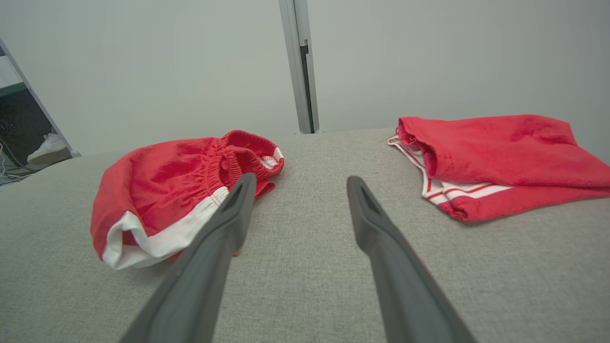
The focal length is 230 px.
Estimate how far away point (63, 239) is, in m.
0.263
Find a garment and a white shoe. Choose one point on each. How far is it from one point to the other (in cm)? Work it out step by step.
Garment: at (166, 186), depth ≈ 22.9 cm
White shoe: at (51, 153), depth ≈ 137.0 cm
Gap across the image ≈ 143.1 cm
Depth gap = 137.0 - 22.9 = 114.1 cm
Straight-line distance = sqrt(gap across the image^2 + depth gap^2) = sqrt(143.1^2 + 114.1^2) = 183.0 cm
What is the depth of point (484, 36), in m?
0.534
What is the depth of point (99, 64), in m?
0.708
